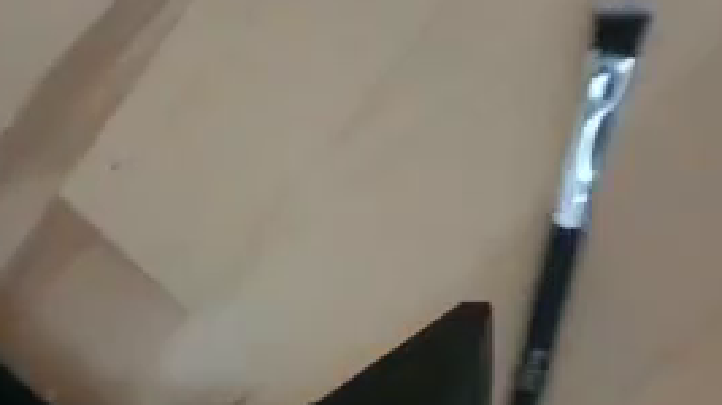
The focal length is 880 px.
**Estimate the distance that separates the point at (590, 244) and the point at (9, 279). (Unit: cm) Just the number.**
16.0

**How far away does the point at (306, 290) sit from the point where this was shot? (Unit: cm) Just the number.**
23.1

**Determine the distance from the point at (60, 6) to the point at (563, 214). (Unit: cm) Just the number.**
13.3

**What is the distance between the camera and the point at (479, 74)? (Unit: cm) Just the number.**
19.8

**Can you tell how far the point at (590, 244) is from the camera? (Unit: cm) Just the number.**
20.0

